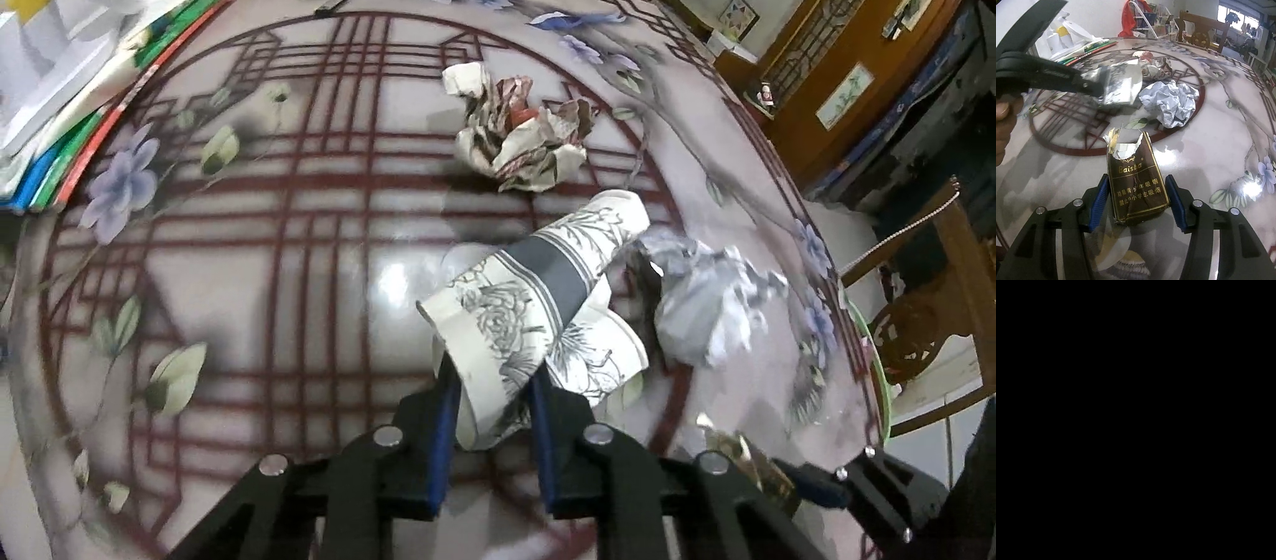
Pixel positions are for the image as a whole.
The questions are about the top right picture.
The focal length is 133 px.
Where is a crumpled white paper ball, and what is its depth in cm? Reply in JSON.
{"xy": [1170, 103], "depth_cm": 13.5}
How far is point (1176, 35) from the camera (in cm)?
110.8
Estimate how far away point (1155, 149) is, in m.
0.163
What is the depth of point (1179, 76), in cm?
26.0
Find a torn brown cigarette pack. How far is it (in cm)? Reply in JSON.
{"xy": [1137, 183], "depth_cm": 10.5}
